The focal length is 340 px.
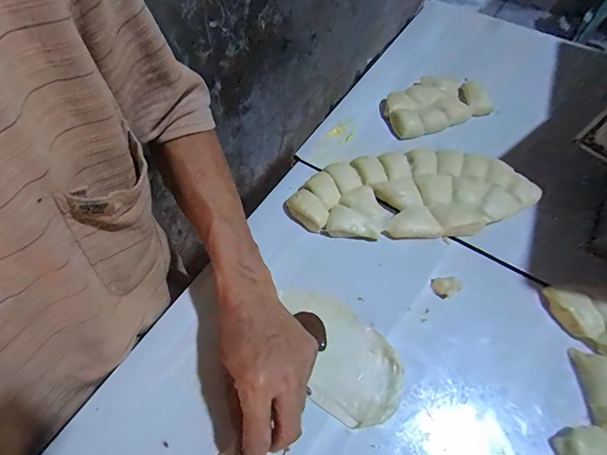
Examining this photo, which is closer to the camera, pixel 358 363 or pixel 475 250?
pixel 358 363

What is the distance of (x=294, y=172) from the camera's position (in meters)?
0.44

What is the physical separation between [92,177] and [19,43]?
0.09 meters

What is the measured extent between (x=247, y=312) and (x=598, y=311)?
1.083ft

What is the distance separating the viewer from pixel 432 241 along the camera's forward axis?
1.308 feet

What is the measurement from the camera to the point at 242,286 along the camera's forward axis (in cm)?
29.1

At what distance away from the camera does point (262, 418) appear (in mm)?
239

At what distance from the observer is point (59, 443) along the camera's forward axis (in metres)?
0.27

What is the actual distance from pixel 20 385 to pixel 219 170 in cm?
23.5

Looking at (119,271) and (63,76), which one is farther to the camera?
(119,271)

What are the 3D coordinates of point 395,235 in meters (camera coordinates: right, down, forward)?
(0.102, 0.010, 0.398)

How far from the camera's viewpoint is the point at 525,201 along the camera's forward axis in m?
0.41

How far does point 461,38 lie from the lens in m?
0.48

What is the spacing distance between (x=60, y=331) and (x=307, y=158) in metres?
0.34

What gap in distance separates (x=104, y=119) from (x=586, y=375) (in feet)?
1.50

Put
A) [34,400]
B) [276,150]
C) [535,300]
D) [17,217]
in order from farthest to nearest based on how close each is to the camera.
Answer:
[276,150] → [535,300] → [34,400] → [17,217]

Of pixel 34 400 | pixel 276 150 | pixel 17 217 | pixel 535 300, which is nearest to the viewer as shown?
pixel 17 217

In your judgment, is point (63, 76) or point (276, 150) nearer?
point (63, 76)

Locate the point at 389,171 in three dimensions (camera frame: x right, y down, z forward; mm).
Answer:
(101, -67, 424)

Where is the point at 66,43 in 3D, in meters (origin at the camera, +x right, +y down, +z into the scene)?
(-0.146, -0.113, 0.196)

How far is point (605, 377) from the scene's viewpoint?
1.075 ft

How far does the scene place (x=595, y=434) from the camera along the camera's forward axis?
307 millimetres

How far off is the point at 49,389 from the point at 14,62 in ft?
0.82
